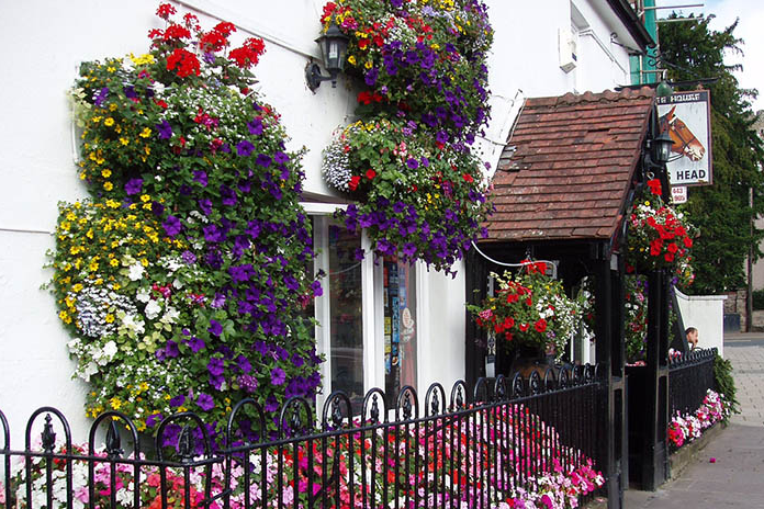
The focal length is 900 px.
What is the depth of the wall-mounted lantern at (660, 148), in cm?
893.0
